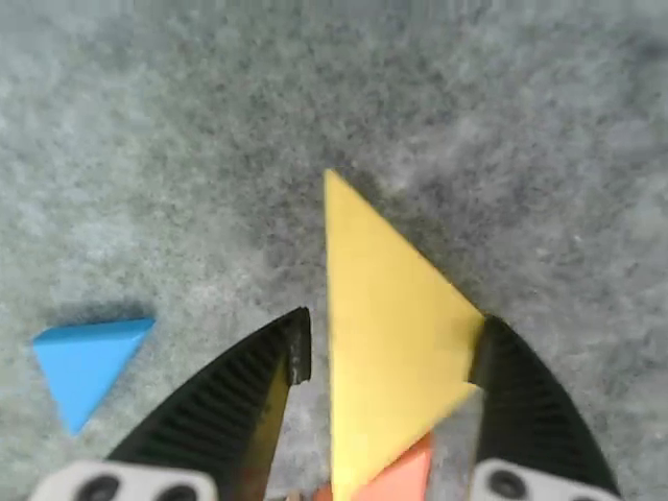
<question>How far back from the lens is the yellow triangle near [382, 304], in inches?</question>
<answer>4.3 inches.</answer>
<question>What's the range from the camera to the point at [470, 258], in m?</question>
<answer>0.122 metres.</answer>
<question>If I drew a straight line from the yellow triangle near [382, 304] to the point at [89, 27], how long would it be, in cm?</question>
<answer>9.4 centimetres.</answer>
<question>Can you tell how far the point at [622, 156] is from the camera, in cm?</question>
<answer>10.9 centimetres.</answer>
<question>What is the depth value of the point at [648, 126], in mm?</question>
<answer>106 millimetres.</answer>
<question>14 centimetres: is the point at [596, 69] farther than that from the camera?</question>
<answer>Nope.</answer>
